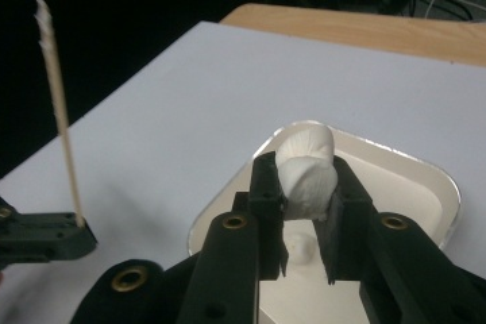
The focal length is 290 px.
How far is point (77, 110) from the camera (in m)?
0.731
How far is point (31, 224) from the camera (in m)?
0.159
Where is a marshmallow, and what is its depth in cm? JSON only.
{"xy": [311, 178], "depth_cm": 8.5}
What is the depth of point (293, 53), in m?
0.362
